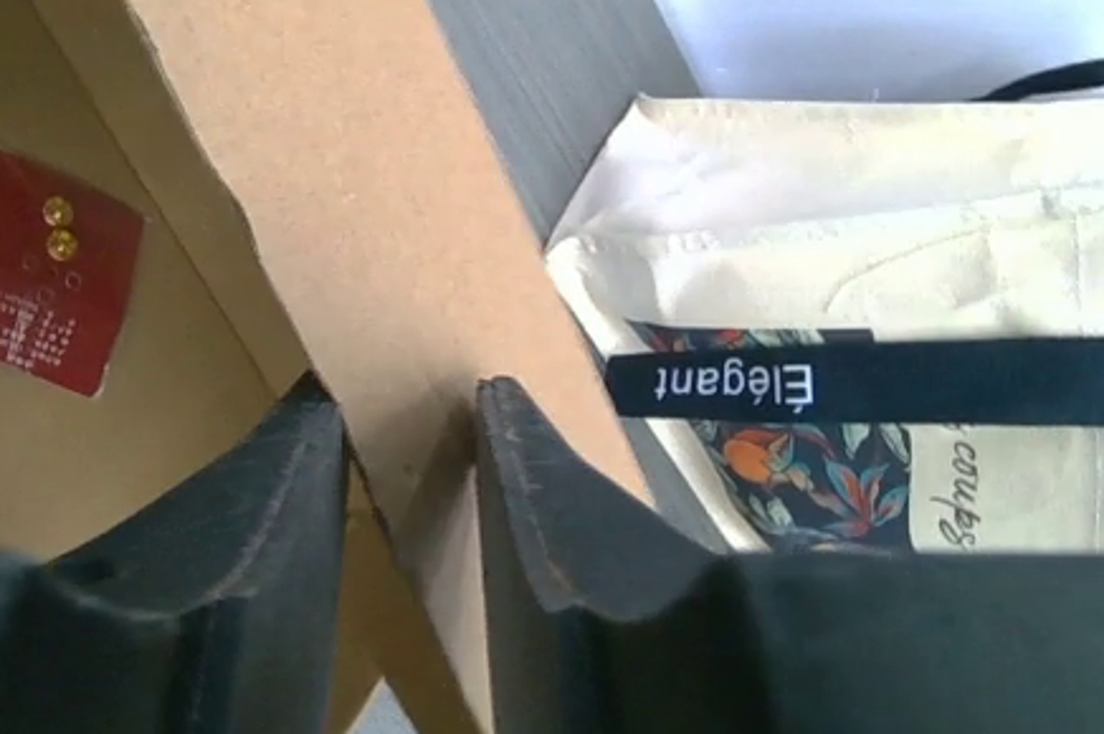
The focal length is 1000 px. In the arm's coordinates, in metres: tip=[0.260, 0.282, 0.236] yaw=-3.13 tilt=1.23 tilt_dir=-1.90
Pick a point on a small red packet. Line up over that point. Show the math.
Small red packet: pixel (36, 302)
Spot straight below the gripper: (408, 389)
Offset right in the picture ≈ 0.023 m, after correcting for the viewing angle (in raw pixels, the point is left of the landing spot)
Offset up in the picture ≈ 0.044 m
Picture right, in the arm's axes = (cos(yaw), sin(yaw)) = (cos(-3.13), sin(-3.13)) = (-1.000, -0.012)
Picture up, in the arm's axes = (-sin(yaw), cos(yaw)) = (0.012, -1.000)
Move = offset right · picture right + offset up · picture up = 0.023 · (-1.000, -0.012) + 0.044 · (0.012, -1.000) = (-0.022, -0.044) m
Target = tip + move = (0.260, 0.282) + (-0.022, -0.044) = (0.238, 0.238) m
Distance to move = √((-0.022)² + (-0.044)²) = 0.049 m
Lined up before moving (within 0.02 m)? 0.049 ≥ 0.02, so no
